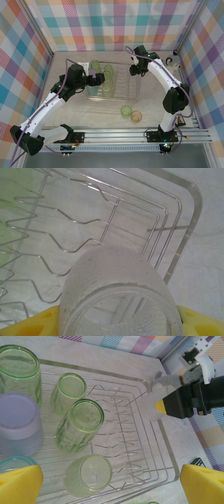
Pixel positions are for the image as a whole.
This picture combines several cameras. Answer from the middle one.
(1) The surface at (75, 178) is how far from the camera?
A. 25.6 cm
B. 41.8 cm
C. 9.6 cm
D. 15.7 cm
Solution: A
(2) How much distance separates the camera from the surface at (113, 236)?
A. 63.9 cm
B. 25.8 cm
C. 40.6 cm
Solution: B
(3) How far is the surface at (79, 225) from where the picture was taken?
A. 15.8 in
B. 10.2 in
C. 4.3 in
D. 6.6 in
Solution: B
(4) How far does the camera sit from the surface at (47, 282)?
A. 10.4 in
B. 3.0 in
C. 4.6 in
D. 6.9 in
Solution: A
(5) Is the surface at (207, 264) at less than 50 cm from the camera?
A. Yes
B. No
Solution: A
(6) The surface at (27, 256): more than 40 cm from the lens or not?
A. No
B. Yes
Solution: A
